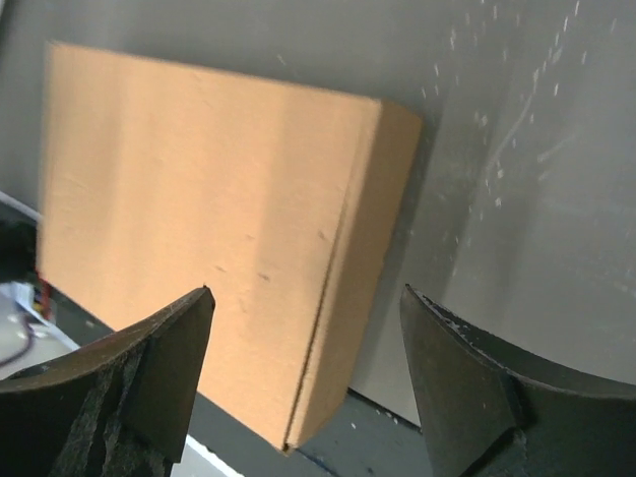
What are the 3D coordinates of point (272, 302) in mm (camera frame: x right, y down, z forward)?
(-23, 33, 202)

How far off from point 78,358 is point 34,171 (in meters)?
0.450

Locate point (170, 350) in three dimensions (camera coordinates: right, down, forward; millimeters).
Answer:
(-39, 29, 104)

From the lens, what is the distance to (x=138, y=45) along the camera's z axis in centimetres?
32.5

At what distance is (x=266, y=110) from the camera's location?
0.634 ft

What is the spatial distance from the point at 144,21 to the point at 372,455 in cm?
36.5

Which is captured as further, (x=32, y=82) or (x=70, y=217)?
(x=32, y=82)

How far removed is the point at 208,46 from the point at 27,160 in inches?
11.52

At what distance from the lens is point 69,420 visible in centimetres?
6.0

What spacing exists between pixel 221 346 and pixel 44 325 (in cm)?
35.5

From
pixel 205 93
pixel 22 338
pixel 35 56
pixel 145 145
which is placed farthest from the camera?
pixel 22 338

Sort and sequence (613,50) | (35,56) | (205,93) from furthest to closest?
(35,56) > (205,93) > (613,50)

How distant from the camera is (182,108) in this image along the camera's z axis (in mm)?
222

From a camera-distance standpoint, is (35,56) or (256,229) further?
(35,56)

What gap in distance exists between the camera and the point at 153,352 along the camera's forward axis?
3.65 inches

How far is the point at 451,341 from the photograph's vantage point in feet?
0.315

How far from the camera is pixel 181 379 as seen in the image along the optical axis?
0.369 feet

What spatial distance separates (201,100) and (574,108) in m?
0.184

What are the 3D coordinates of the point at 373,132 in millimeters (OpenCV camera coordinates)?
(24, -45, 170)

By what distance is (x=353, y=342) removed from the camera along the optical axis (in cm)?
23.3

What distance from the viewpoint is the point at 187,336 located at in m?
0.119

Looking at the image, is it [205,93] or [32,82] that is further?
[32,82]

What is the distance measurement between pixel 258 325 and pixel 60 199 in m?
0.201
